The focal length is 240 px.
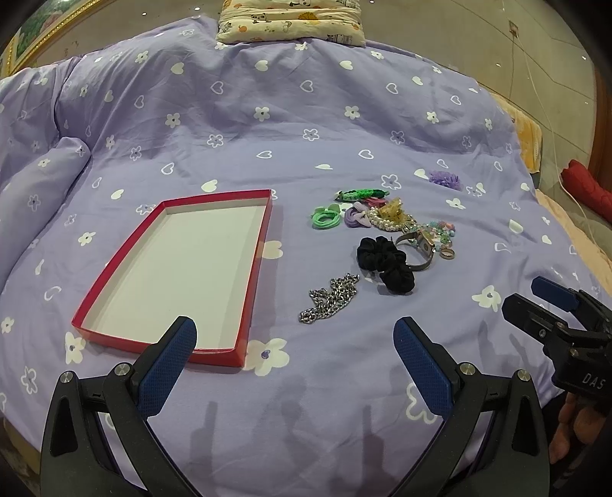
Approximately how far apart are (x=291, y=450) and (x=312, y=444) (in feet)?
0.049

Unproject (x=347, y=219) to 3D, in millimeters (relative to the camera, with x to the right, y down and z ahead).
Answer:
(76, -48, 340)

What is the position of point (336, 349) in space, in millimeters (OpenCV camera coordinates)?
(33, 78, 175)

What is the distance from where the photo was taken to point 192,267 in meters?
0.279

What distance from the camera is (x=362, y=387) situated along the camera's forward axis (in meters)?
0.149

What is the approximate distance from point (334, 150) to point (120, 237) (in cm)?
49.5

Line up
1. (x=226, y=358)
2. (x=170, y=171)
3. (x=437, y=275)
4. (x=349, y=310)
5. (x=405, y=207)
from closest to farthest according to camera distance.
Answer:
(x=226, y=358) → (x=349, y=310) → (x=437, y=275) → (x=405, y=207) → (x=170, y=171)

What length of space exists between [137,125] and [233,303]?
60.8 cm

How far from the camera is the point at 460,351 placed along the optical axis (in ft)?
0.531

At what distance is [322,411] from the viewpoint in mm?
137

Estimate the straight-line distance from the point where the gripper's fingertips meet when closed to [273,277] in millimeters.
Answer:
131

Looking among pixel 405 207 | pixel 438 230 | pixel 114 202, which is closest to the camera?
pixel 438 230

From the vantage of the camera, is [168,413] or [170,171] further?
[170,171]

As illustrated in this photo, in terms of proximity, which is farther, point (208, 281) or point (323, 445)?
point (208, 281)

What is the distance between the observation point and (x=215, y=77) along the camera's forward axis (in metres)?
0.461

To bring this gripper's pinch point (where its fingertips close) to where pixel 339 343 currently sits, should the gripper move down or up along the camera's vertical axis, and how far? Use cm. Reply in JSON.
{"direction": "down", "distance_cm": 4.0}

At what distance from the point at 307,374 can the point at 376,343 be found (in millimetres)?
63

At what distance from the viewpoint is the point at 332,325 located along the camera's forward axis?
0.204 metres

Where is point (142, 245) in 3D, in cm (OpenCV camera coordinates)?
(-24.3, -1.1, 32.0)

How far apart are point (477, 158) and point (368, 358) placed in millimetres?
729

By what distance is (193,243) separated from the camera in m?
0.318

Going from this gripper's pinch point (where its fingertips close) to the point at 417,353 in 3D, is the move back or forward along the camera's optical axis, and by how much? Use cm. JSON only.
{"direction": "back", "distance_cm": 5.1}

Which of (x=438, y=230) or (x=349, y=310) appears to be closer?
(x=349, y=310)

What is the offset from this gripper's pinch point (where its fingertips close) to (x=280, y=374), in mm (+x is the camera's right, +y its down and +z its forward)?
(-11, 57, 30)

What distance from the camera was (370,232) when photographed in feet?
1.063

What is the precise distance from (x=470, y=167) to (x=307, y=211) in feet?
1.854

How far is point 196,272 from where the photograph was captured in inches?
10.68
